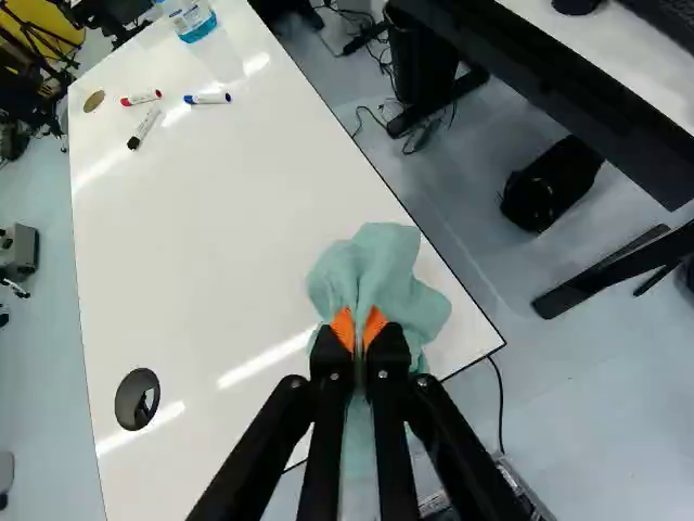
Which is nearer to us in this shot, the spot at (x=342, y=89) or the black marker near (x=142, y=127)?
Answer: The closer one is the black marker near (x=142, y=127).
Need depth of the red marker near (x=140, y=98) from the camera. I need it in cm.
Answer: I'd say 61.8 cm.
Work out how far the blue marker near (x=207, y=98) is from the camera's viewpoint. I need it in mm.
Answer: It's roughly 555 mm from the lens.
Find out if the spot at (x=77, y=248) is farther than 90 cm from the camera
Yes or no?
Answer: no
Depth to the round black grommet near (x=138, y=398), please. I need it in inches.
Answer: 14.4 in.
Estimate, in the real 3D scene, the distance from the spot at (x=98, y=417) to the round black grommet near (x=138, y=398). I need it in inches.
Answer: Straight line: 3.0 in.
